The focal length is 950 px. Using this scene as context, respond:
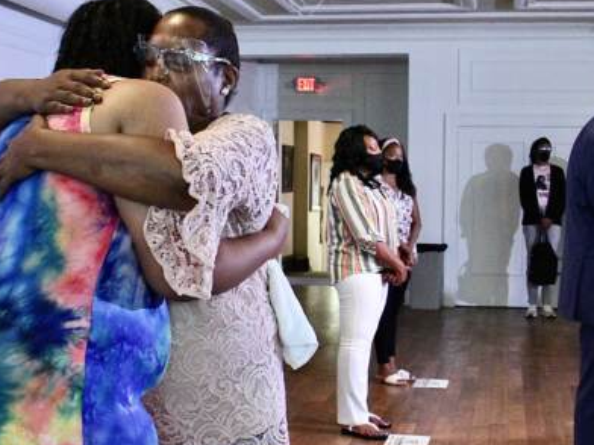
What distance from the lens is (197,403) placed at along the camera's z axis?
1.43 metres

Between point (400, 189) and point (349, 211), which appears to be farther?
point (400, 189)

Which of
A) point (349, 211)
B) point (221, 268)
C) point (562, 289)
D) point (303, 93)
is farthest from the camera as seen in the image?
point (303, 93)

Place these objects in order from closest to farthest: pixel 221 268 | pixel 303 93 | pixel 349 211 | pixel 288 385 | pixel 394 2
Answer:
pixel 221 268
pixel 349 211
pixel 288 385
pixel 394 2
pixel 303 93

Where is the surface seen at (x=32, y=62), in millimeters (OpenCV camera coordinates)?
(-1976, -1198, 7315)

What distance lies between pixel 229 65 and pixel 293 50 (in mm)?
9050

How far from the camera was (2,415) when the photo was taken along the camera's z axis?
124cm

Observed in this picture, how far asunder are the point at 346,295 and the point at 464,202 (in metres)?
5.96

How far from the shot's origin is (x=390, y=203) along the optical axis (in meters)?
4.60

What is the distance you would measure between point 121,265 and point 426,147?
353 inches

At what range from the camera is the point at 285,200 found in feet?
44.8

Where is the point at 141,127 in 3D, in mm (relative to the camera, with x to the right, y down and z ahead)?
(-203, -124, 1270)

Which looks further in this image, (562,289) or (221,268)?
(562,289)

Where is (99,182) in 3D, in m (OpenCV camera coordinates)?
(-0.25, -0.05, 1.23)

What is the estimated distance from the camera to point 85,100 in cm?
128

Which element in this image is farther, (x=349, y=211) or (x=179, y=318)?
(x=349, y=211)

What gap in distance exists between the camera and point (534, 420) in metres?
4.94

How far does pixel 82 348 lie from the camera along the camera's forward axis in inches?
48.9

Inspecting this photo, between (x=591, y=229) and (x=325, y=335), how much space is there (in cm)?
481

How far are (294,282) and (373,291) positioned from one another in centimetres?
770

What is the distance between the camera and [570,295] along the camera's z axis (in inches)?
128

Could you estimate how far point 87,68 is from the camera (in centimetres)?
139

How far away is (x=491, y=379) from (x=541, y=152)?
12.1 ft
